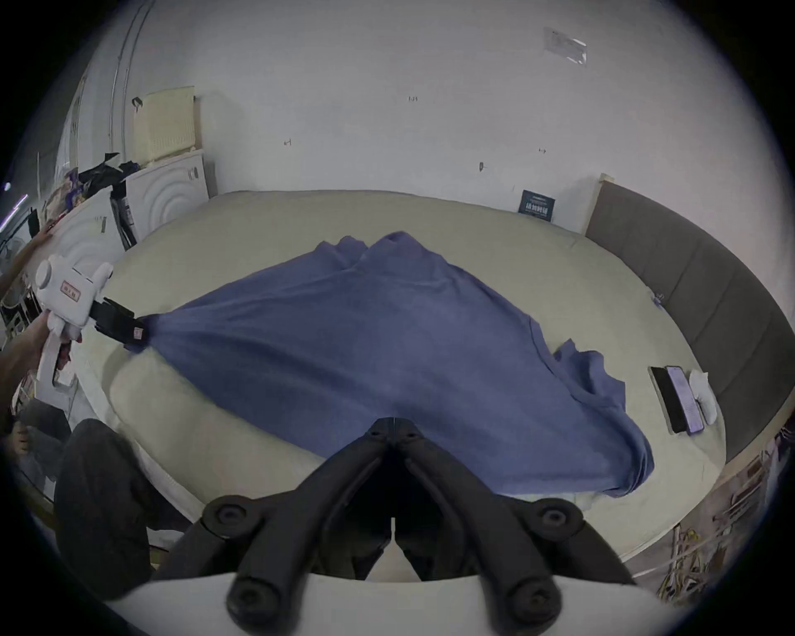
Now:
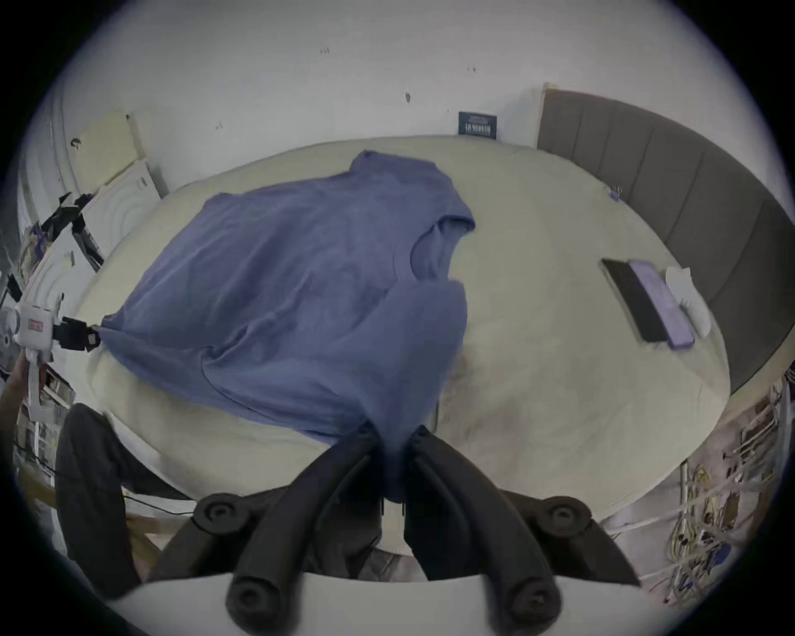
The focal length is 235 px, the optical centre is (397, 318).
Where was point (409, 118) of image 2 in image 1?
[476, 187]
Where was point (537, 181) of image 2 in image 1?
[600, 284]
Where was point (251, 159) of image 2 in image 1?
[312, 186]
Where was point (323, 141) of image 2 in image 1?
[391, 190]
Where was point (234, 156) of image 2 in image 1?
[296, 178]
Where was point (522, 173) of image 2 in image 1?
[588, 274]
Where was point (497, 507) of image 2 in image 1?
on the gripper
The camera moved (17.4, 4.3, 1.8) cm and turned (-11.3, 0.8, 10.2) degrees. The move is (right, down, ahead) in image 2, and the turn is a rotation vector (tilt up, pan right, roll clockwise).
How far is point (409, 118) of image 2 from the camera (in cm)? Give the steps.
In image 1: (476, 187)
Lens distortion: too large to triangulate
Depth by eye: about 78.5 cm
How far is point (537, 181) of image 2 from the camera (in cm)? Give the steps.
In image 1: (600, 284)
Lens distortion: too large to triangulate
Depth by eye: about 40.9 cm
